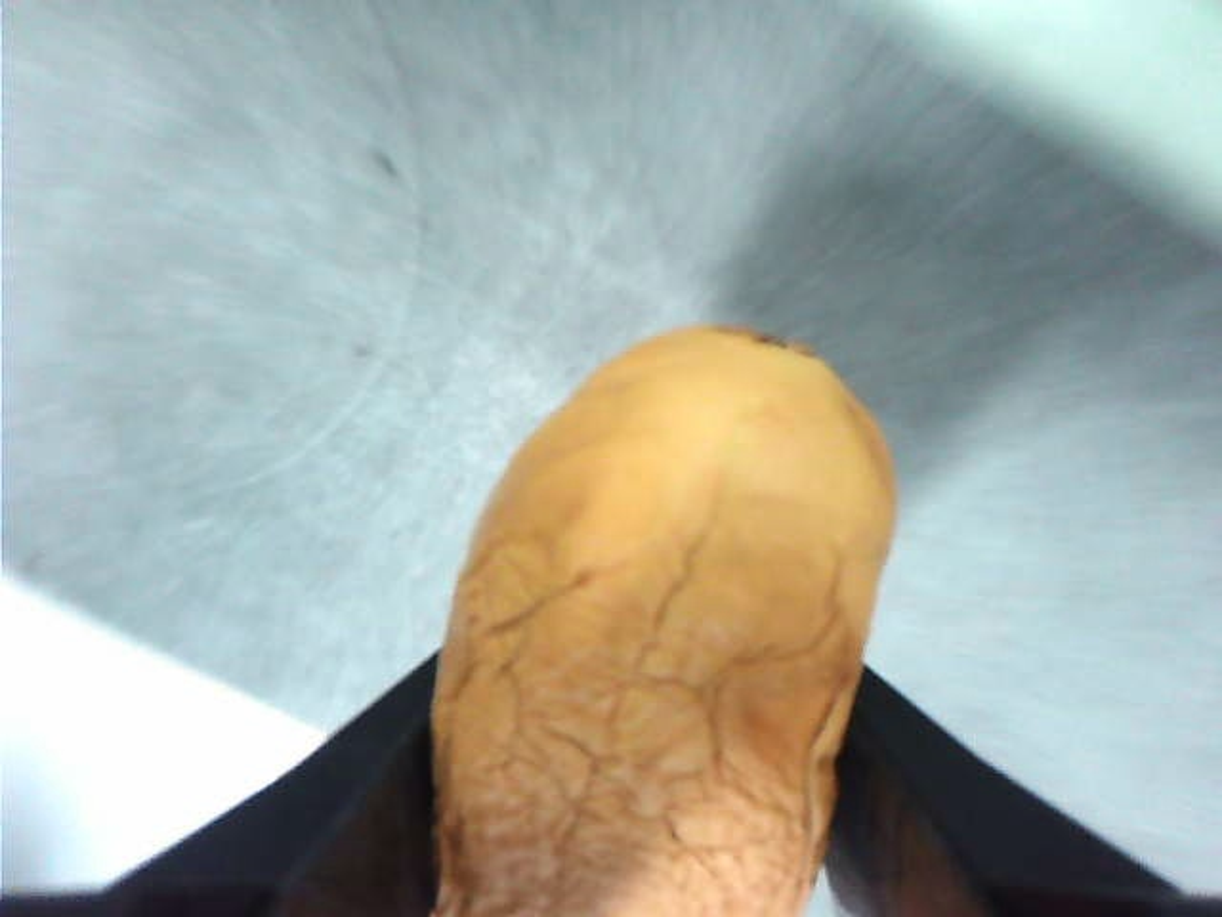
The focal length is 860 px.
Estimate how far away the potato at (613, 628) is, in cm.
9.4
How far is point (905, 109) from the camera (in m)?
0.160
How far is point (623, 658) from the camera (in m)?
0.086
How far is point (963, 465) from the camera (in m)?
0.184
